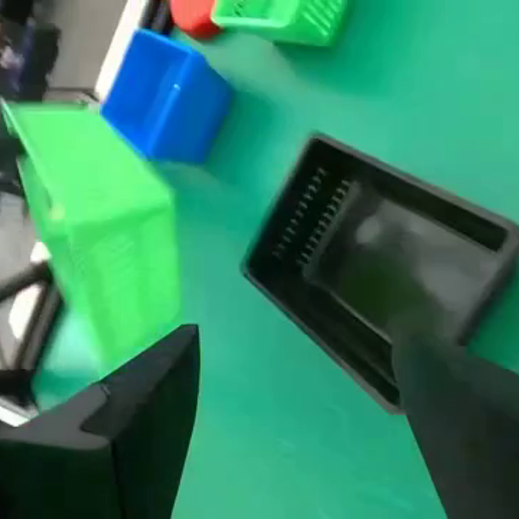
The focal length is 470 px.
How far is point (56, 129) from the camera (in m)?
0.29
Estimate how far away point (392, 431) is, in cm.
30.4
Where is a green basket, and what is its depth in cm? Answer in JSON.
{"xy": [286, 20], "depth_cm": 36.0}
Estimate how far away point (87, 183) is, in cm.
24.7
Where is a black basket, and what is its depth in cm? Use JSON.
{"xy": [382, 257], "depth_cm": 32.7}
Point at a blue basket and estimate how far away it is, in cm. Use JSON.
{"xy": [160, 131], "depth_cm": 45.5}
